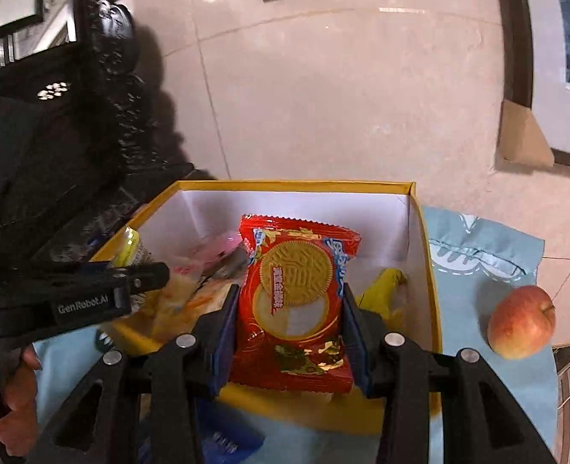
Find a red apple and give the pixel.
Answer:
[522,322]

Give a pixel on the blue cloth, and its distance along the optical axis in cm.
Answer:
(485,253), 29.1 cm

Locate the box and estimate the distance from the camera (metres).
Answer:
(422,244), 0.196 metres

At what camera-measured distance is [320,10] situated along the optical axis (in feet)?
0.852

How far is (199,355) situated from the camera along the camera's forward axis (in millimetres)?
74

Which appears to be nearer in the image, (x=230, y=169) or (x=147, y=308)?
(x=147, y=308)

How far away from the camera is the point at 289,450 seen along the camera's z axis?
6.70 inches

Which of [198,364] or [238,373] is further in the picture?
[238,373]

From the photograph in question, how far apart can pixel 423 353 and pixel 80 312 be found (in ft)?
0.406

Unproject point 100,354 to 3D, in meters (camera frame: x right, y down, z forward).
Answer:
(-0.253, 0.169, 0.262)

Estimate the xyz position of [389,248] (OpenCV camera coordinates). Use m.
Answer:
(0.131, 0.021, 0.311)

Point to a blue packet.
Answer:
[226, 448]

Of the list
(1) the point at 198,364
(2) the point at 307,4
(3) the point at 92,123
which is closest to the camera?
(1) the point at 198,364

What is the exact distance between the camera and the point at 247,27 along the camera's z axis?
0.305 meters

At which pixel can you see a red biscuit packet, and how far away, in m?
(294, 299), 0.103 m

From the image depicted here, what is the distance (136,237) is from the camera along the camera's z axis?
0.153 meters

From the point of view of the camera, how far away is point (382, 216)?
28.6 centimetres

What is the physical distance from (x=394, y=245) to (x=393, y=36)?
0.281 meters

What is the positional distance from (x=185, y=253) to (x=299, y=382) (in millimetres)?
333

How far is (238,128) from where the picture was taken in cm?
42.4

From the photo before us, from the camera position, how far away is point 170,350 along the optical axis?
0.070 meters

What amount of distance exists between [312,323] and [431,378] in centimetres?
5.2
